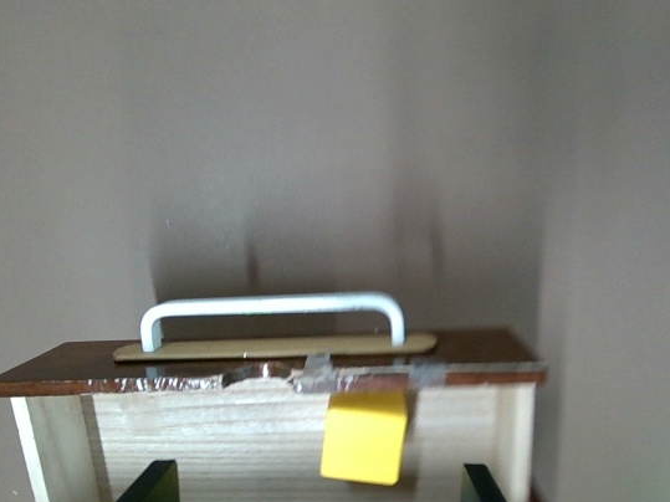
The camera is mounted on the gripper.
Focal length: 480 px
In pixel coordinates where y counts downward from the top row, which of the yellow block @ column 366, row 423 or the white handle has the larger y value? Answer: the yellow block
In image coordinates where y increases downward, which object has the smaller y value: the white handle or the yellow block @ column 366, row 423? Answer: the white handle
